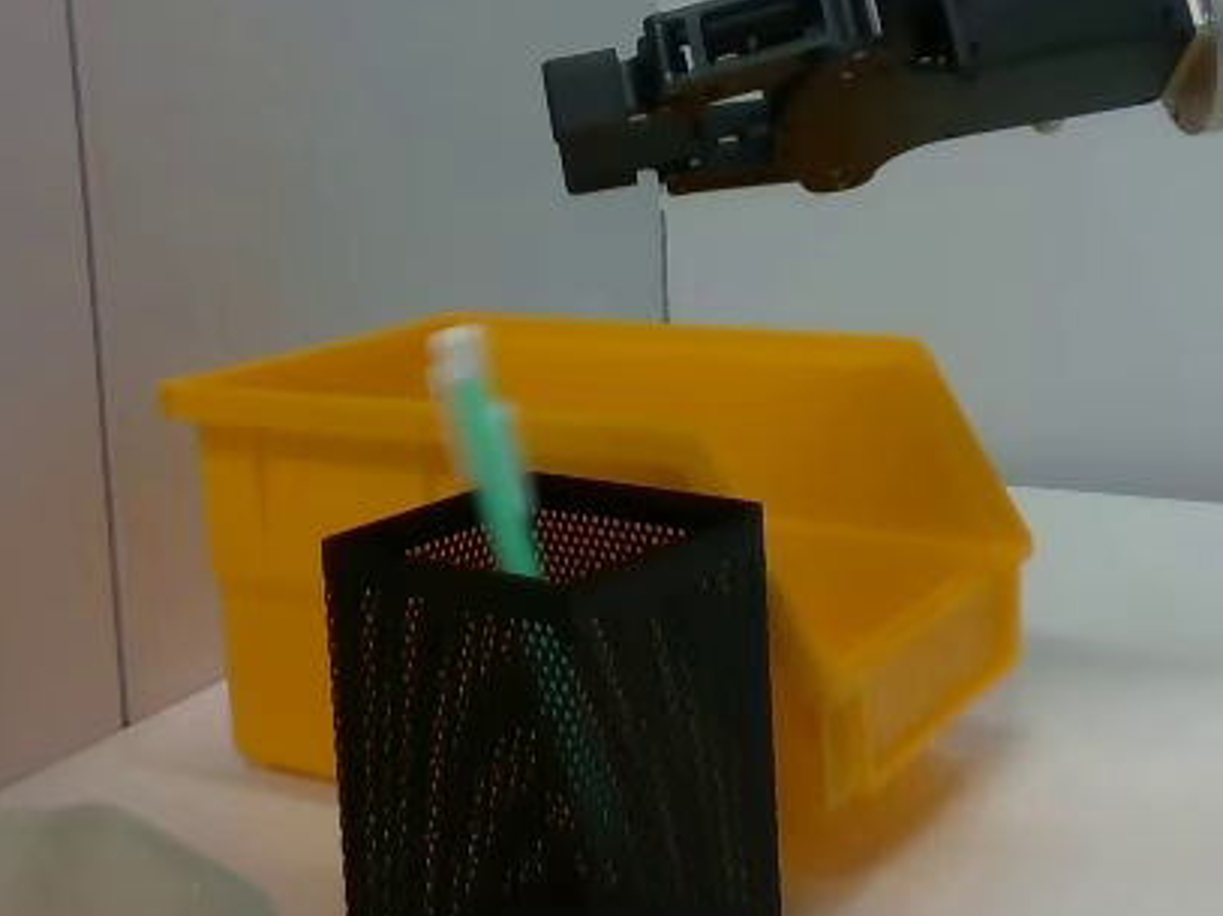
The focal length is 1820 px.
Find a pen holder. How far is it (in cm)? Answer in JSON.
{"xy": [557, 746], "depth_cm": 36.4}
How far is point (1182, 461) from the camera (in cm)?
83.5
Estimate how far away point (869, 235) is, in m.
0.88
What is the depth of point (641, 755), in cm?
37.7
